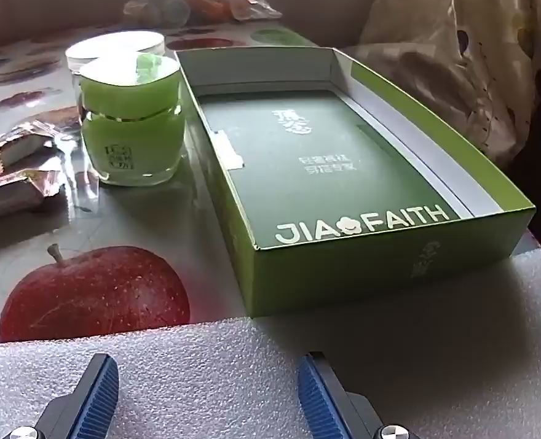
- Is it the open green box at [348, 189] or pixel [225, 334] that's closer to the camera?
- Pixel [225, 334] is closer.
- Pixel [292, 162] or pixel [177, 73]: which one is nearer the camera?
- Pixel [177, 73] is nearer.
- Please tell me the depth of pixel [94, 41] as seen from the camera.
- Pixel [94, 41] sits about 237 millimetres away.
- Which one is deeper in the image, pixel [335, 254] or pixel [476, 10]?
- pixel [476, 10]
